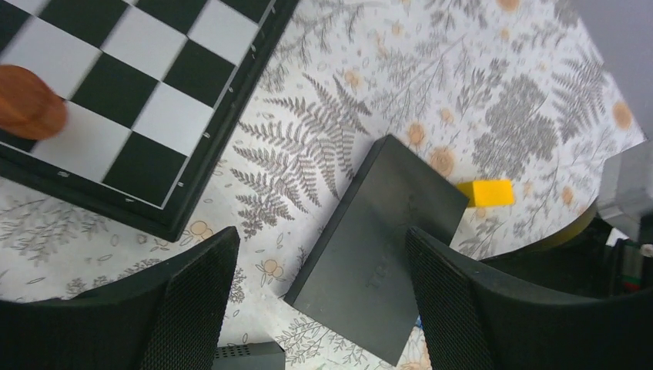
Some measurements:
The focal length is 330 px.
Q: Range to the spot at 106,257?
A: 214 millimetres
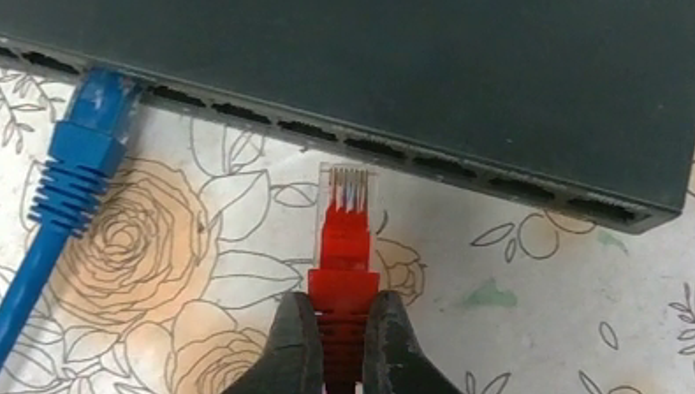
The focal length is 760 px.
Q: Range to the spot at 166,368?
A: 160 millimetres
